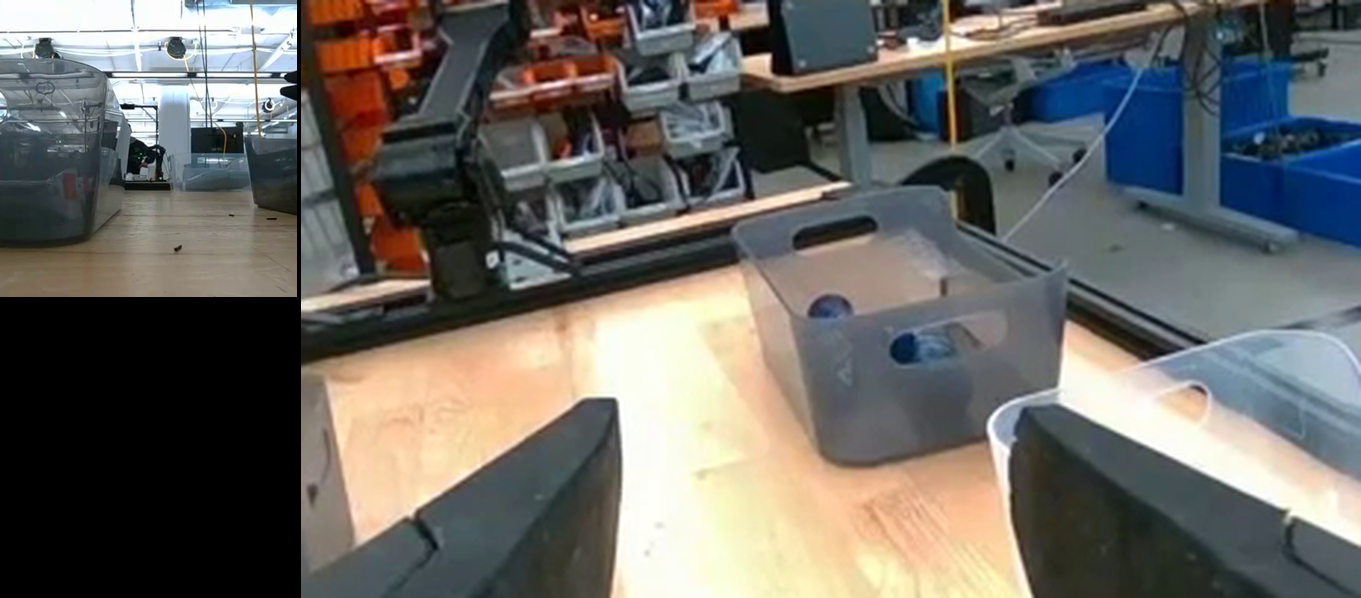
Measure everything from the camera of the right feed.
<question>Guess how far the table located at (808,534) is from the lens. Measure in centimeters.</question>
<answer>The depth is 43.0cm.</answer>
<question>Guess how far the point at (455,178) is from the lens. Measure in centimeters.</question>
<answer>The depth is 68.1cm.</answer>
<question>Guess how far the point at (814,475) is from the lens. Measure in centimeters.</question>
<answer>The depth is 47.4cm.</answer>
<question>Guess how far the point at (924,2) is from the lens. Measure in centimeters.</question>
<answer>The depth is 288.0cm.</answer>
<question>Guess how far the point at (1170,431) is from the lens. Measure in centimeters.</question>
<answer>The depth is 47.5cm.</answer>
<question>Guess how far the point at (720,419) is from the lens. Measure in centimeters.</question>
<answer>The depth is 54.1cm.</answer>
